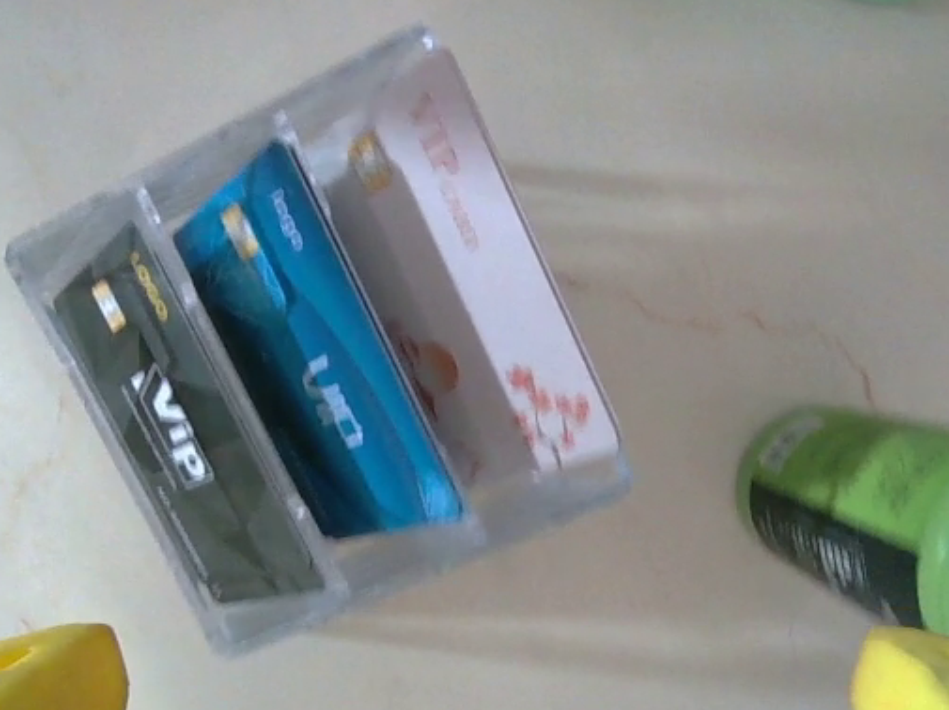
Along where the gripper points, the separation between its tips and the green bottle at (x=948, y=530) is 5 centimetres.
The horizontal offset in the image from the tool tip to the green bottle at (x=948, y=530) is 9 centimetres to the right.
